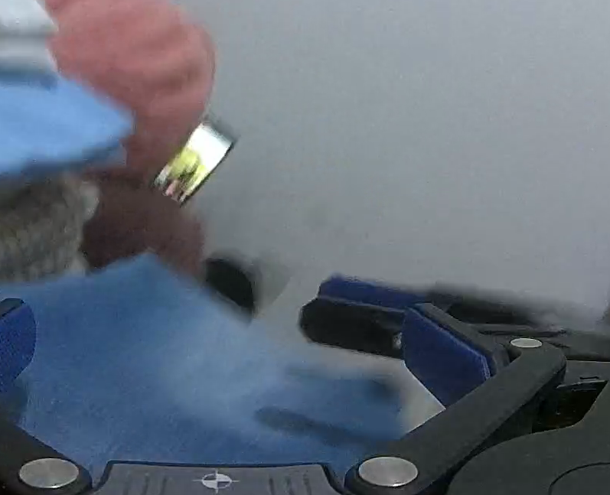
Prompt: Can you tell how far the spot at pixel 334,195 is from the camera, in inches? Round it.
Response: 45 inches

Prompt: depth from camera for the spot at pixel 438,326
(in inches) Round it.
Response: 5 inches

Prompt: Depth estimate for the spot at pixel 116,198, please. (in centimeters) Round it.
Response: 44 centimeters

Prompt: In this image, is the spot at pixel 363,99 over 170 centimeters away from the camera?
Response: no

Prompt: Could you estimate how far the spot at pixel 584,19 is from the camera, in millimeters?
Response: 965 millimeters

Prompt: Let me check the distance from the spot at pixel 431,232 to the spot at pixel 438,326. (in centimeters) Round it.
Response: 103 centimeters

